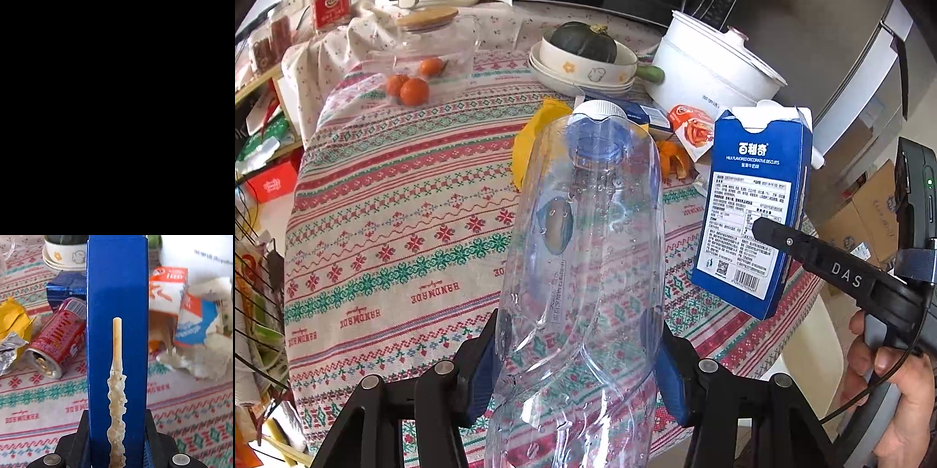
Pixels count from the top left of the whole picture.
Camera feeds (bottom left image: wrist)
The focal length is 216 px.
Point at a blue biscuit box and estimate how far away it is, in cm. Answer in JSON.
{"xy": [118, 332], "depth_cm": 8.0}
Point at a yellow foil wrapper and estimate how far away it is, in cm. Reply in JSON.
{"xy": [2, 335], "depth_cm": 21.6}
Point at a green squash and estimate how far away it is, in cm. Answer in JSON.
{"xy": [69, 238], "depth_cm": 28.1}
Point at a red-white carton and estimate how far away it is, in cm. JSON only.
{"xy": [167, 290], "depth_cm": 21.6}
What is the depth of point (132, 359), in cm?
8.2
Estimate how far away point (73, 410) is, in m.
0.21
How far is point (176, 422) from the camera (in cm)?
19.7
